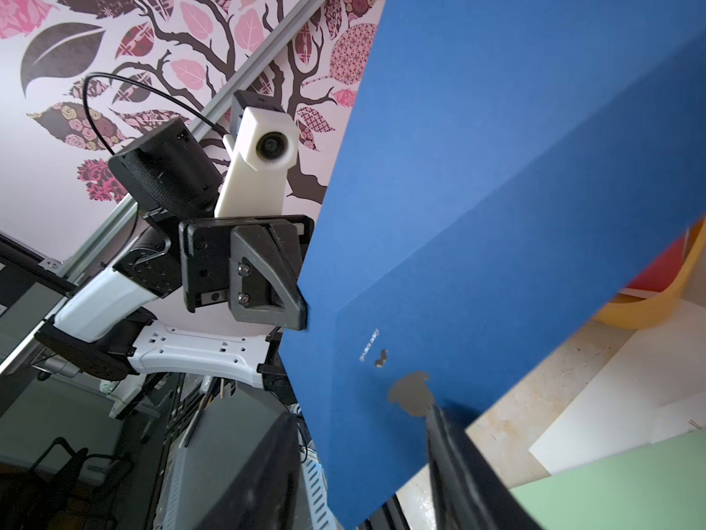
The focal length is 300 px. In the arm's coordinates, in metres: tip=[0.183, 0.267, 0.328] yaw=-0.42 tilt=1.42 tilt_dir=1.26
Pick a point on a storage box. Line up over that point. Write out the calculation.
Storage box: at (653, 308)
Where the gripper would land: (409, 457)
Error right in the image ≈ 0.156 m
Error up in the image ≈ 0.156 m
Image right, in the arm's axes = (cos(yaw), sin(yaw)) = (cos(-0.42), sin(-0.42)) = (0.913, -0.408)
Image up, in the arm's axes = (-sin(yaw), cos(yaw)) = (0.408, 0.913)
Move = error right × image right + error up × image up = 0.156 × (0.913, -0.408) + 0.156 × (0.408, 0.913) = (0.206, 0.079) m
Goal = tip + move = (0.183, 0.267) + (0.206, 0.079) = (0.389, 0.346) m
Length of the move = √(0.206² + 0.079²) = 0.221 m
Lined up before moving (within 0.02 m)? 0.221 ≥ 0.02, so no
